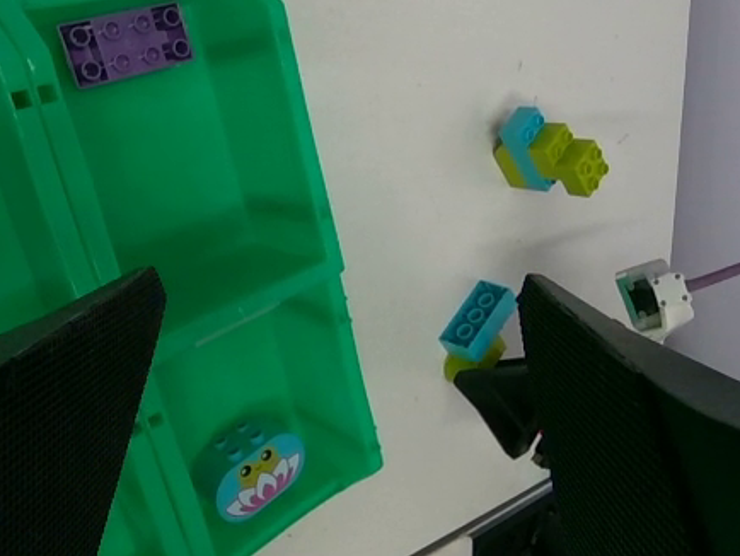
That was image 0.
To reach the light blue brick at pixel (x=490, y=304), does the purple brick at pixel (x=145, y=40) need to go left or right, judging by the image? right
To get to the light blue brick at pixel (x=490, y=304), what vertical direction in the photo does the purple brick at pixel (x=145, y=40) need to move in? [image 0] down
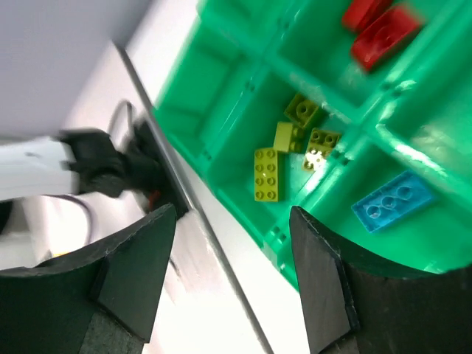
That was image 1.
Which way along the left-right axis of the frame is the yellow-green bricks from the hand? right
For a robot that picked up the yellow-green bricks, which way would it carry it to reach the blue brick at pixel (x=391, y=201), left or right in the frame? right
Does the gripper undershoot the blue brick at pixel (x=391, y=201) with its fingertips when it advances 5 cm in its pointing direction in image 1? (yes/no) yes
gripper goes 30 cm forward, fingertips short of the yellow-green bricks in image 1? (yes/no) no
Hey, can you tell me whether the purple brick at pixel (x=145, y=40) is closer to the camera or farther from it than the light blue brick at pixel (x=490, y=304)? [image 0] closer
